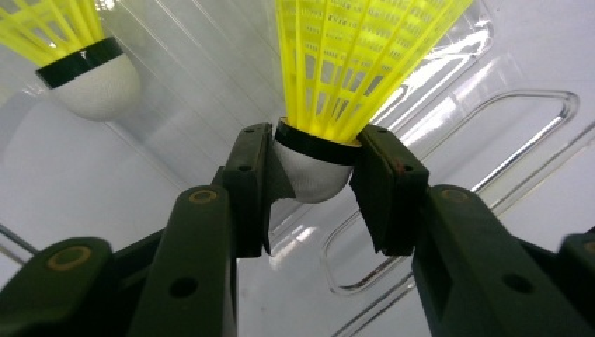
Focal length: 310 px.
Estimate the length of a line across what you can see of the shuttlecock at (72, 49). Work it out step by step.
True span ≈ 2.5 cm
Endpoints: (43, 79), (99, 23)
Span in the image = √((99 - 43)² + (79 - 23)²) = 79 px
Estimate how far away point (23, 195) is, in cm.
13.1
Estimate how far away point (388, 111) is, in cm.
14.1
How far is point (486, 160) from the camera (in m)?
0.155
